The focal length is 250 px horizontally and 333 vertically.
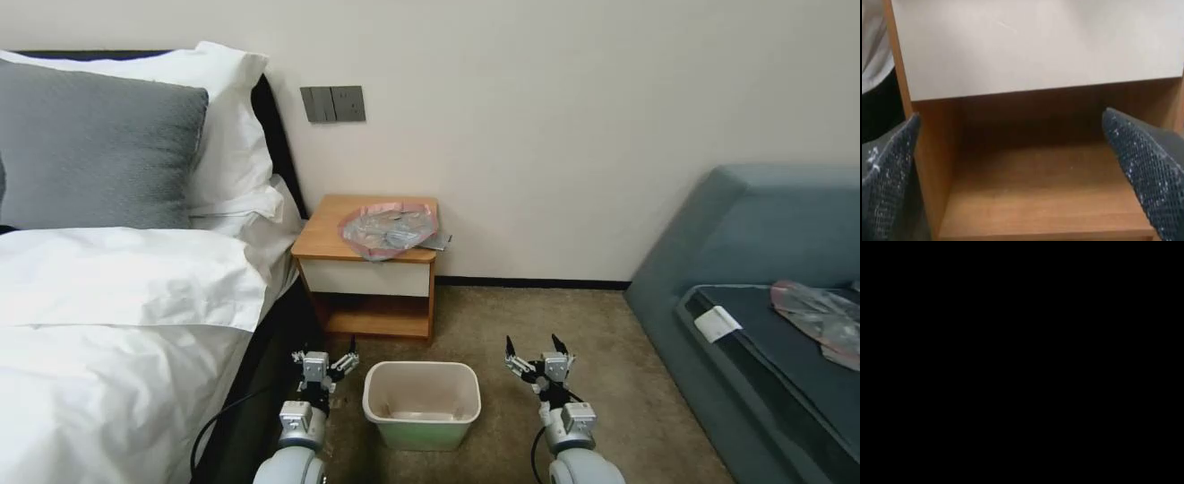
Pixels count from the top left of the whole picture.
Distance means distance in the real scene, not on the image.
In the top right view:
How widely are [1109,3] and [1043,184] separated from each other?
1.049 feet

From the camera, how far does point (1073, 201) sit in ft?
1.694

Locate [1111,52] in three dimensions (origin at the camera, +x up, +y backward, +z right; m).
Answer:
(0.067, -0.337, 0.113)

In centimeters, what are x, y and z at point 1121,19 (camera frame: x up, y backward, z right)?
(9.5, -32.1, 12.1)

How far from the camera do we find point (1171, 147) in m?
0.101

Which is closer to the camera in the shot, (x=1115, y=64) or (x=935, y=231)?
(x=1115, y=64)

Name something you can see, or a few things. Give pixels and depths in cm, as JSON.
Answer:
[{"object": "table", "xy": [1044, 11], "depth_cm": 31.3}]

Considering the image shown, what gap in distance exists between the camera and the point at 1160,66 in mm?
347

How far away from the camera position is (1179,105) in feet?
1.223

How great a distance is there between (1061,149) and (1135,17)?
1.113 ft

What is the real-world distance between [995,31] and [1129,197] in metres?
0.370

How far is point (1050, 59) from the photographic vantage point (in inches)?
13.25

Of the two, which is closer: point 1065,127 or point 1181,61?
point 1181,61

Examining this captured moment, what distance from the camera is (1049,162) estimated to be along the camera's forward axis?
591 mm

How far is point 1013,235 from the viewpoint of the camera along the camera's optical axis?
18.50 inches

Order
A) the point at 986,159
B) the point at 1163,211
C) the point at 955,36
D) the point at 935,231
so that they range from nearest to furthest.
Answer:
1. the point at 1163,211
2. the point at 955,36
3. the point at 935,231
4. the point at 986,159

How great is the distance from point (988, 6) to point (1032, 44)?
68mm

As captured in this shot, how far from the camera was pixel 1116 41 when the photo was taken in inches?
13.08
